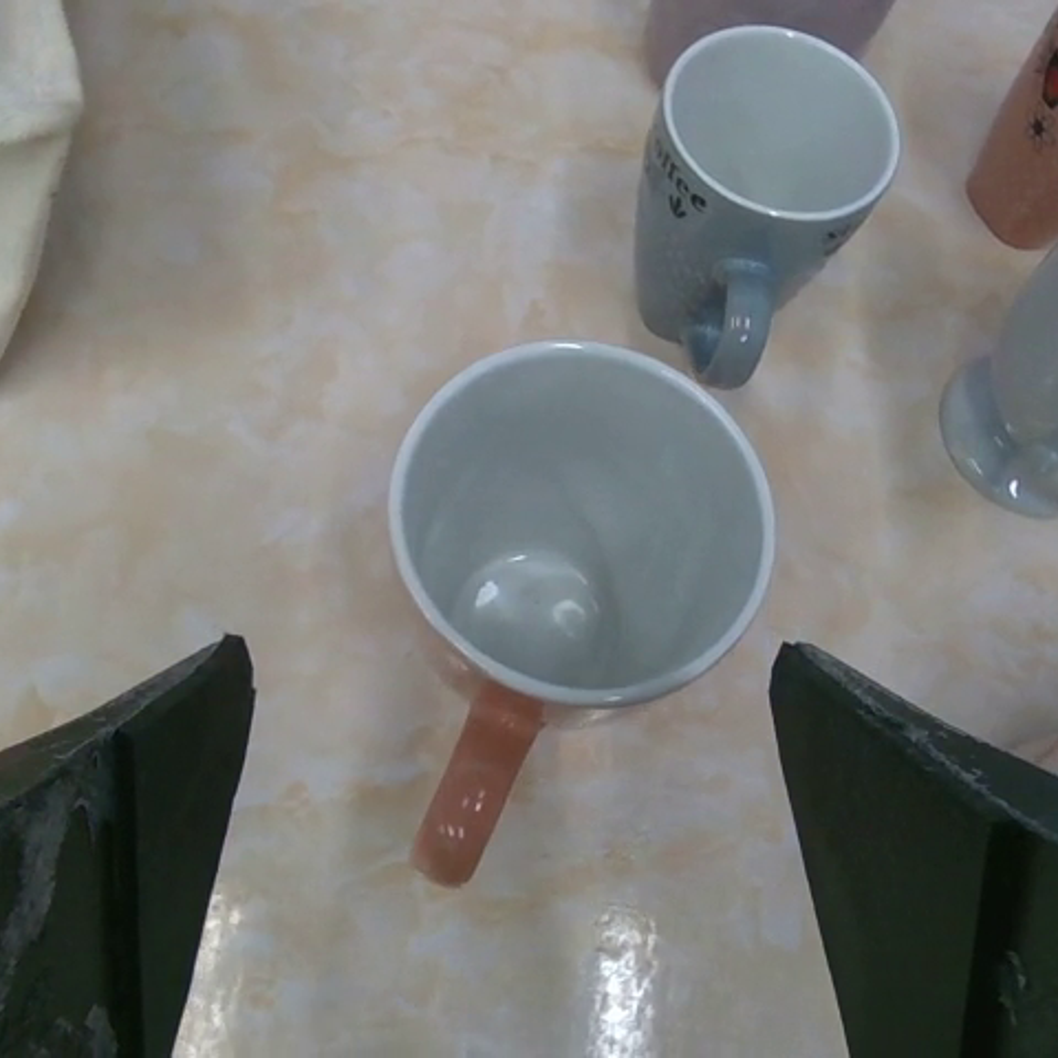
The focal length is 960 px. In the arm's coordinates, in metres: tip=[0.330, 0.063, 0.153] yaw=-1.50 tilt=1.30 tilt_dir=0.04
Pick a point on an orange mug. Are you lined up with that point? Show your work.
Orange mug: at (580, 490)
Going straight down, the gripper lands at: (489, 743)
Gap right in the image ~ 0.027 m
Gap up in the image ~ 0.078 m
Image right, in the arm's axes = (cos(yaw), sin(yaw)) = (cos(-1.50), sin(-1.50)) = (0.071, -0.997)
Image up, in the arm's axes = (-sin(yaw), cos(yaw)) = (0.997, 0.071)
Move = gap right * image right + gap up * image up = 0.027 * (0.071, -0.997) + 0.078 * (0.997, 0.071) = (0.080, -0.021) m
Goal = tip + move = (0.330, 0.063) + (0.080, -0.021) = (0.410, 0.042) m
Length of the move = sqrt(0.080**2 + (-0.021)**2) = 0.083 m
Lined up (within 0.02 m)? 0.083 >= 0.02, so no
